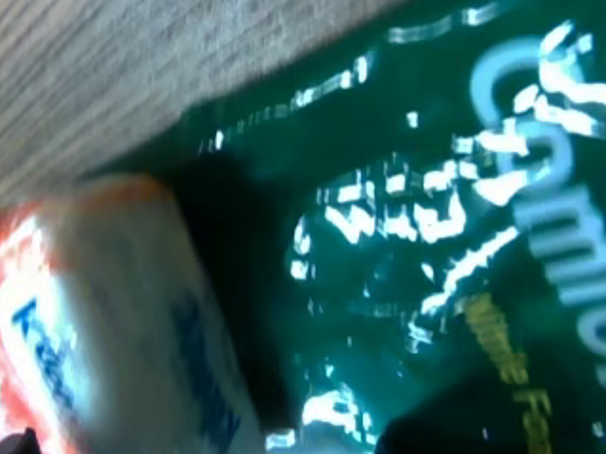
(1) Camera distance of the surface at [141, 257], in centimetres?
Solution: about 9 centimetres
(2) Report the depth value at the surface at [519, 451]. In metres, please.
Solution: about 0.09 metres
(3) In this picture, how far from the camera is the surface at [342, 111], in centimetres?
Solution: about 8 centimetres
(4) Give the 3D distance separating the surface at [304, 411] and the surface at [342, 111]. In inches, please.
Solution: about 2 inches
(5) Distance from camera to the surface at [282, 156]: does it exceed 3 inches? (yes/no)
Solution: yes
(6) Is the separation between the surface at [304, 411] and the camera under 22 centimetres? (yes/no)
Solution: yes
